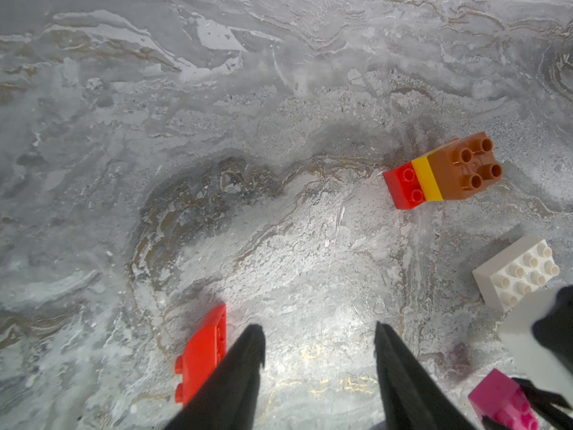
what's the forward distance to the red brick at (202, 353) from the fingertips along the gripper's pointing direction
1.1in
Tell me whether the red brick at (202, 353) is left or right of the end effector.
left
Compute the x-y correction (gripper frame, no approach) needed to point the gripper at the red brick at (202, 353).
left 2.7in, down 2.0in
